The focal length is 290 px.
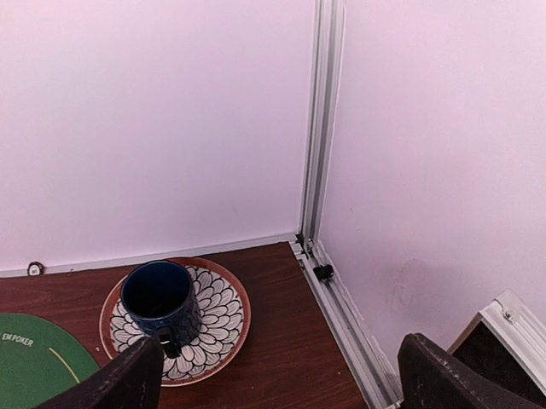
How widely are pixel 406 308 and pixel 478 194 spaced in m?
0.170

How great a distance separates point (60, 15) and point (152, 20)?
0.421 feet

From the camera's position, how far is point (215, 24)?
0.316m

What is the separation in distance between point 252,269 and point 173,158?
0.702ft

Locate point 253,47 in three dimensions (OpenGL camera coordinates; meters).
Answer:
(-0.031, 0.207, -0.347)

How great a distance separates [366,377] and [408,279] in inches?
5.63

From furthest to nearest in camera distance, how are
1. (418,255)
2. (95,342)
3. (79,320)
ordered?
(79,320), (95,342), (418,255)

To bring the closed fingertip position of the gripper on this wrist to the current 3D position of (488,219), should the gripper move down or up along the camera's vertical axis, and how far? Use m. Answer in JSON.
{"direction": "up", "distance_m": 0.042}

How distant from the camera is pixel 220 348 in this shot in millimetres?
326

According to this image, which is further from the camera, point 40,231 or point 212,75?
point 40,231

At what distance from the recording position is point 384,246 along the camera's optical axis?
1.088ft

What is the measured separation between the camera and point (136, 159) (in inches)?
15.28

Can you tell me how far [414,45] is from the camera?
218 mm

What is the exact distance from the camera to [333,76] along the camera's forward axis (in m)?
0.368

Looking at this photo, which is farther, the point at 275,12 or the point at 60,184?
the point at 60,184

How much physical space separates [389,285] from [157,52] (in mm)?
415

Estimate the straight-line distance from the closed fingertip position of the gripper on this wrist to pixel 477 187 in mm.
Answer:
189

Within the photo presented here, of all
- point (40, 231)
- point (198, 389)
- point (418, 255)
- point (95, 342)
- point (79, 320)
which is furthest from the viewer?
point (40, 231)

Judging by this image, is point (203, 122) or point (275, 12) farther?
point (203, 122)

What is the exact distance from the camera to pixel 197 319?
333 mm

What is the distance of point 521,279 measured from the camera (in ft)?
0.480

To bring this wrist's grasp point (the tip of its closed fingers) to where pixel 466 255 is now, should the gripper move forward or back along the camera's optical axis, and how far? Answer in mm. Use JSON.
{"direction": "forward", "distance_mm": 112}

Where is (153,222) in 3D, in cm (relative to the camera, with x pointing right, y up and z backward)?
(-20.8, -3.4, -45.5)

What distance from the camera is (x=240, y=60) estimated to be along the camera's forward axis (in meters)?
0.353

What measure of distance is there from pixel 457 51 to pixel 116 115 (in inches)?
15.69

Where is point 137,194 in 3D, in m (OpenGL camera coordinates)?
(-0.219, 0.013, -0.419)

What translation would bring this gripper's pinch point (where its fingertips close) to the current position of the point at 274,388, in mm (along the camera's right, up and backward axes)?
(-5, -169, -206)
